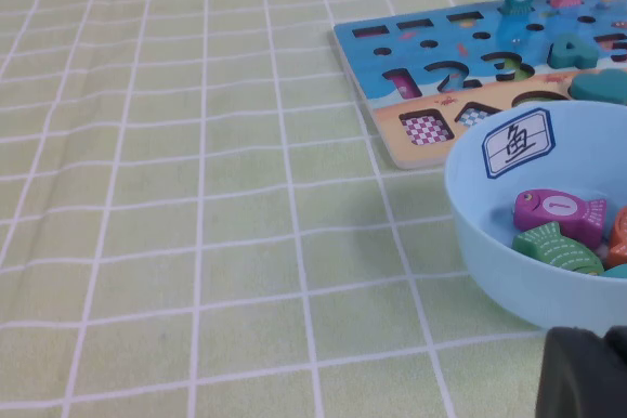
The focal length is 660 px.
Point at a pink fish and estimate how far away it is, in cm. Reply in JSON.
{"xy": [578, 218], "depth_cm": 29.7}
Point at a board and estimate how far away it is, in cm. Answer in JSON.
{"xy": [434, 72], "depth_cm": 43.0}
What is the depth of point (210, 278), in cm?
30.2
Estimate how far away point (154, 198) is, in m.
0.348
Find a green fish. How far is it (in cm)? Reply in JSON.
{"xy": [543, 243], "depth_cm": 28.6}
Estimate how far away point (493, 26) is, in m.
0.467
